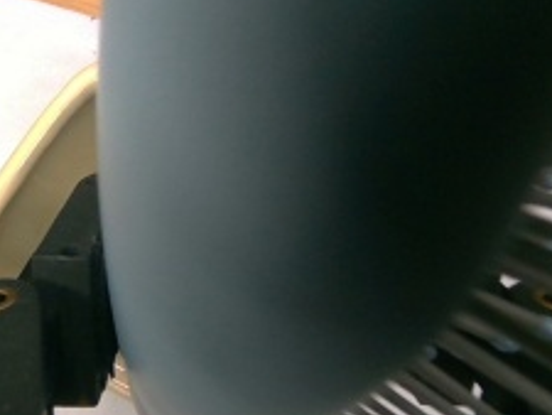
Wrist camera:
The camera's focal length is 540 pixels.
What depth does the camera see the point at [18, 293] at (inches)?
3
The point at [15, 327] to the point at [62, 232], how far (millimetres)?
21
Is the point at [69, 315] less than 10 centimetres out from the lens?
Yes
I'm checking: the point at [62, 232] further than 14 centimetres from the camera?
No
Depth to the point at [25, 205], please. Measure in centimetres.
14
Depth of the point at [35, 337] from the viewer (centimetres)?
6
